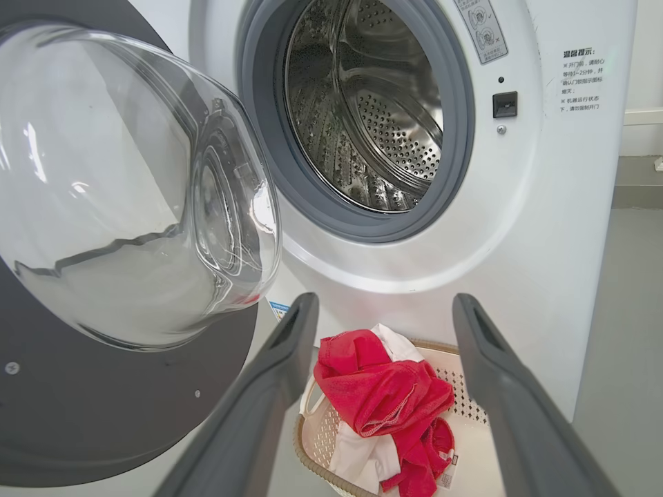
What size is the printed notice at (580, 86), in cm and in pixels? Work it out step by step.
True size ≈ 4.7 cm
Edge pixels: (578, 113), (585, 48)
Size in pixels = √((585 − 578)² + (113 − 48)²) = 65 px
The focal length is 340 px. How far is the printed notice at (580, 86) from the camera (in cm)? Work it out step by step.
Depth = focal length × true size ÷ size in pixels = 340 × 4.7 ÷ 65 = 24.6 cm
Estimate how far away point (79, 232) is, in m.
0.21
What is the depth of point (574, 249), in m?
0.33
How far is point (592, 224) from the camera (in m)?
0.31
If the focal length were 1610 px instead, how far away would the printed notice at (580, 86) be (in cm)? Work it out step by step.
Depth = focal length × true size ÷ size in pixels = 1610 × 4.7 ÷ 65 = 116.4 cm
